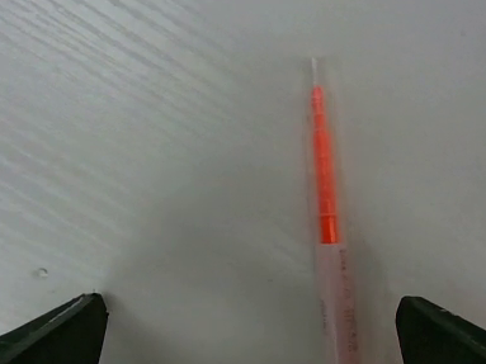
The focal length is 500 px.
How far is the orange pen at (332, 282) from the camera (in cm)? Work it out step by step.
Real size ≈ 1.0 cm
Endpoints: (319, 284), (350, 280)
Apparent size = sqrt((350 - 319)^2 + (284 - 280)^2) = 31 px
Depth = focal length * real size / apparent size = 500 * 1.0 / 31 = 16.1 cm
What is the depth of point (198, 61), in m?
0.145
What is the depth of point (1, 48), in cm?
13.9
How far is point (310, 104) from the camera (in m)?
0.150
